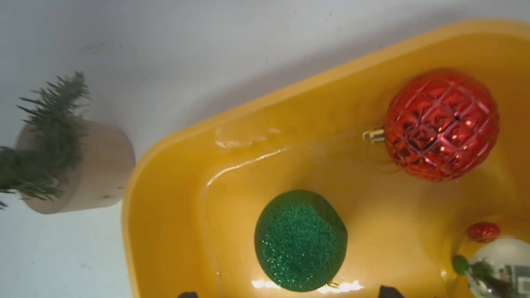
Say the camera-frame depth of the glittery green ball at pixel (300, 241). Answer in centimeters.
14.2 centimeters

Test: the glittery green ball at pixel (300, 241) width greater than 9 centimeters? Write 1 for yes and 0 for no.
0

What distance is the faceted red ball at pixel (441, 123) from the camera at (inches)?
4.9 inches

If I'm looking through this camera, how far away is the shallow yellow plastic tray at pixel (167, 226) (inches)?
6.8 inches

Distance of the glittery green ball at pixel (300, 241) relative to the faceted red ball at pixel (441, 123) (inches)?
3.7 inches

